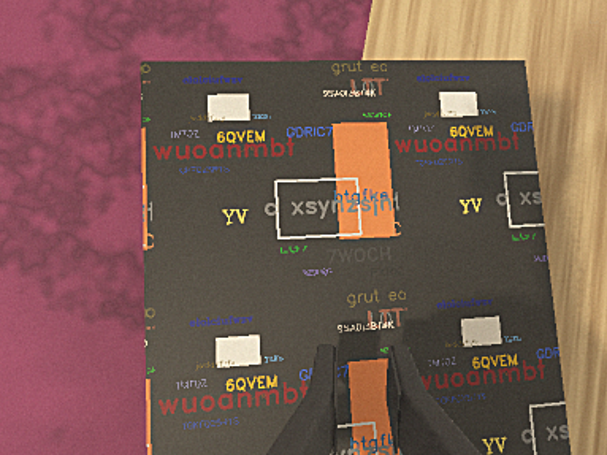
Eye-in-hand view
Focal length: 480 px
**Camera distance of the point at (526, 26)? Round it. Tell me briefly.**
Close to 23 centimeters.

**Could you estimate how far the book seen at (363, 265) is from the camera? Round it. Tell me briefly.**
I'd estimate 20 centimeters.

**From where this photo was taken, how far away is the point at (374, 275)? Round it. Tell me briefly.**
Looks like 20 centimeters.

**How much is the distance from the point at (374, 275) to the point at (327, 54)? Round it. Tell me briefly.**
Best guess: 11 centimeters.

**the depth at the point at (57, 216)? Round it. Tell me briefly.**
The point at (57, 216) sits about 21 centimeters away.

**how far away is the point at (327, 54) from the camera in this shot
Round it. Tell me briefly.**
Close to 23 centimeters.

